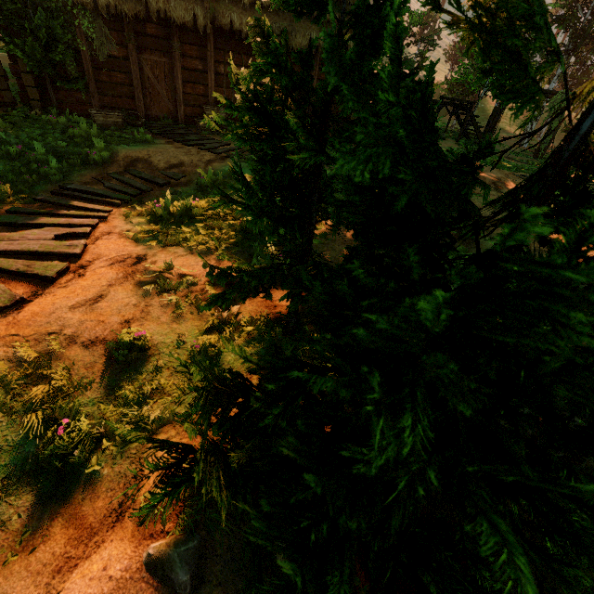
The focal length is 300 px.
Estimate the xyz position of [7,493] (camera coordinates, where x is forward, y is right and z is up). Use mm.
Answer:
(2480, -2415, -1639)

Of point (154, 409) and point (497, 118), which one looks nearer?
point (154, 409)

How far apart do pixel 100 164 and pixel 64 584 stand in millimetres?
8181

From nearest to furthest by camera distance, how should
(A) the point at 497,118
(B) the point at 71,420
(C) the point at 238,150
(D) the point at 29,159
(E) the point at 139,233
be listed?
(B) the point at 71,420 < (E) the point at 139,233 < (D) the point at 29,159 < (C) the point at 238,150 < (A) the point at 497,118

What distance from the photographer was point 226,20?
32.8 feet

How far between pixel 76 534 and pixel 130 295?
8.53 feet

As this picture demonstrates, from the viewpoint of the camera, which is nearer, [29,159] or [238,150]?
[29,159]

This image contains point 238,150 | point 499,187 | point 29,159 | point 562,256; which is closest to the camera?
point 562,256

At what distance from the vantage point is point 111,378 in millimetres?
3232

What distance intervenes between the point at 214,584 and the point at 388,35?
9.70 feet

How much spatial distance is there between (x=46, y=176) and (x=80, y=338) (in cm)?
547

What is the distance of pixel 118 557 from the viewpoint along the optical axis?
2131 millimetres

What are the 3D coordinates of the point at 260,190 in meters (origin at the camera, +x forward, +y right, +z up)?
(2.42, -0.30, 0.87)

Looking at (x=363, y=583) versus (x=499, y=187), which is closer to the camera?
(x=363, y=583)

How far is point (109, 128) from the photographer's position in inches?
369

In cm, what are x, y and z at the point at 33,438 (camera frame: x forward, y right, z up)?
(274, -243, -131)

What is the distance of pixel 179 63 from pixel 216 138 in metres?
2.99

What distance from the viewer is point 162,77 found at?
1079 cm

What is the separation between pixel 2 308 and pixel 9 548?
2.52 m

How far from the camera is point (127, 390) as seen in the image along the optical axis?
10.2 feet

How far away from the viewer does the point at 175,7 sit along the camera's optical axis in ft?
31.2

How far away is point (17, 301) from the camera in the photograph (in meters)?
3.60

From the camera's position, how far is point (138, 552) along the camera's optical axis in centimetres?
213
